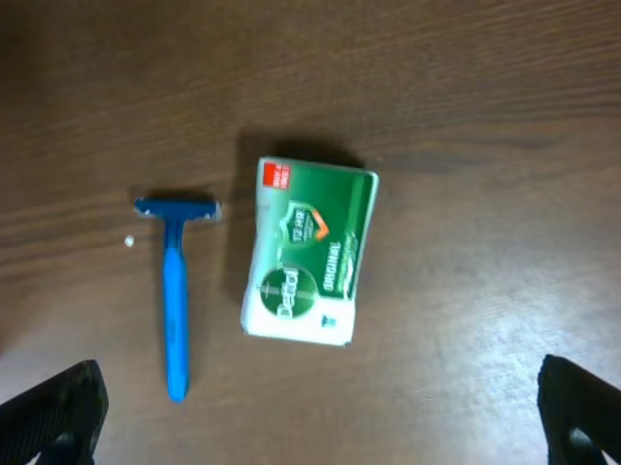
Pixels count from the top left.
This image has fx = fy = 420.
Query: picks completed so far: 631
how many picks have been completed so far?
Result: 631 picks have been completed so far.
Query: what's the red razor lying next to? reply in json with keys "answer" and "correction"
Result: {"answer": "a dettol soap packet", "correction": "the razor is blue, not red"}
Query: I'm wondering whether the soap packet located at (309, 252) is less wide than 2 cm.
Result: No
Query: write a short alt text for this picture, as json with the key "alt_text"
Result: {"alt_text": "a disposable razor and a dettol soap packet on a dark wooden surface, with black gripper tips at the lower corners"}
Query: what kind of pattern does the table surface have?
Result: it has a streaky brown wood grain.
